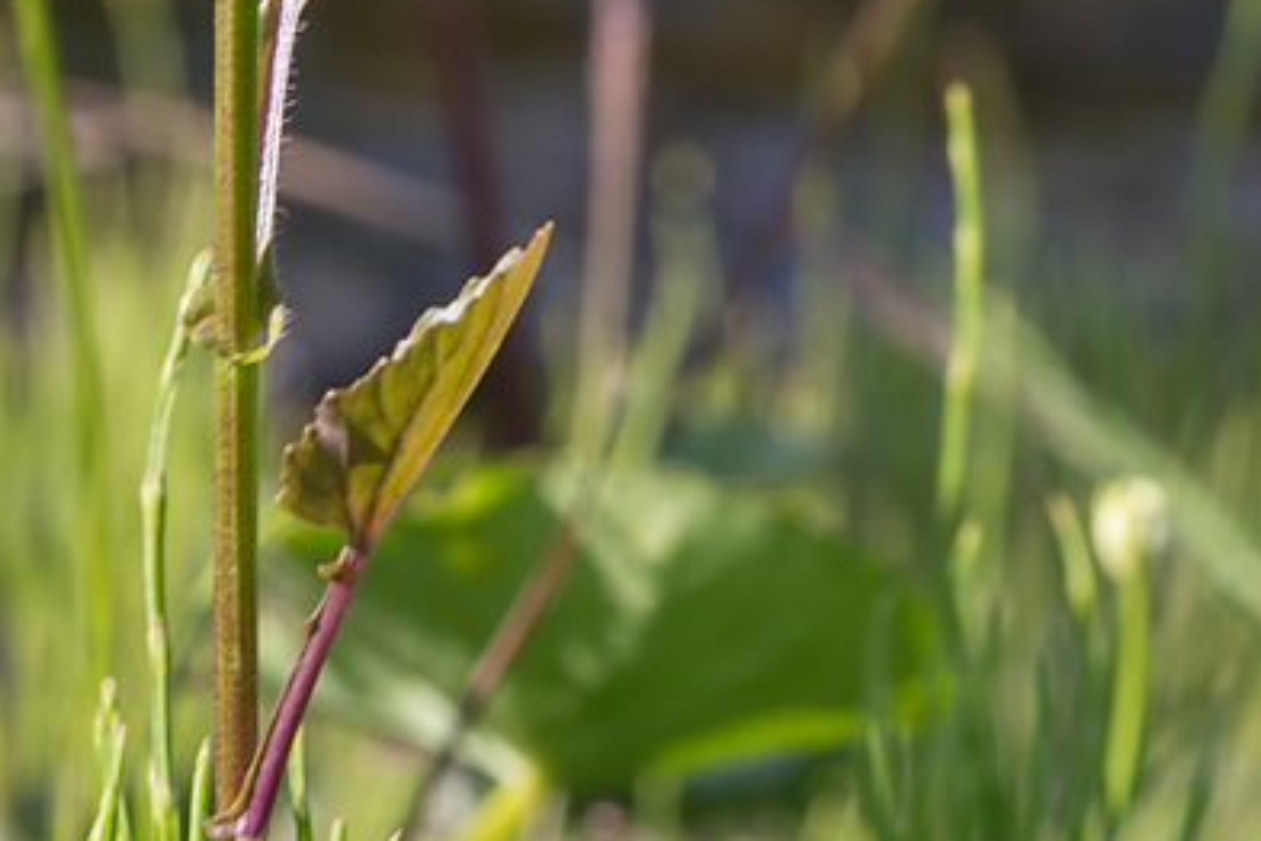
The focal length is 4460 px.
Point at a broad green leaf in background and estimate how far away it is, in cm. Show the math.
Position in the image: (624, 627)
Endpoints: (344, 627), (932, 633)
Apparent span = √((932 − 344)² + (633 − 627)²) = 588 px
Actual span ≈ 7.0 cm
Distance from the camera = focal length × actual span / apparent span = 4460 × 7.0 / 588 = 53.1 cm
